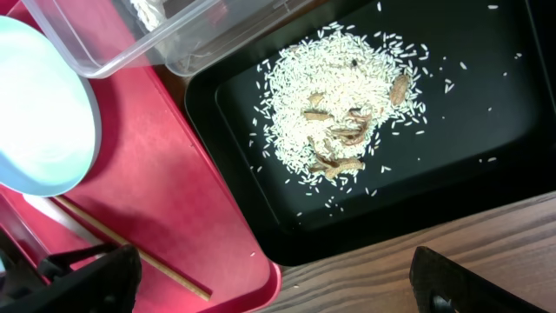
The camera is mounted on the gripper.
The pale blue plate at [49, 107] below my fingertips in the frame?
no
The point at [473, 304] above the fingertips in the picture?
no
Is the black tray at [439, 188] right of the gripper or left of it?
right
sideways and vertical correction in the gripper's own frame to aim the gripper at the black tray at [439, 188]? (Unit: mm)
143 millimetres right / 57 millimetres down
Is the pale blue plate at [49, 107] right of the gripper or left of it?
left
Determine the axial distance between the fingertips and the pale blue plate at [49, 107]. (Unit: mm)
216 millimetres
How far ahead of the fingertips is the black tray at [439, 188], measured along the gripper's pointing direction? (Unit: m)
0.141 metres
